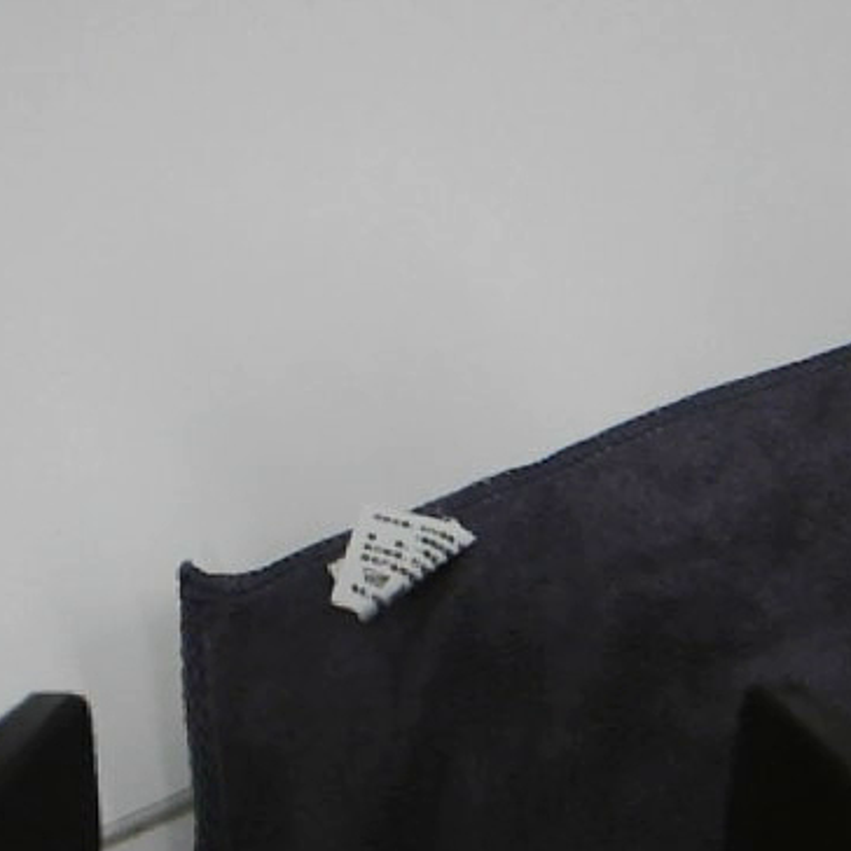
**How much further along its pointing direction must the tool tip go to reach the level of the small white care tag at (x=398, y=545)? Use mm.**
100 mm

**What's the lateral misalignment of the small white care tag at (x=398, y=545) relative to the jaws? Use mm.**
left by 1 mm

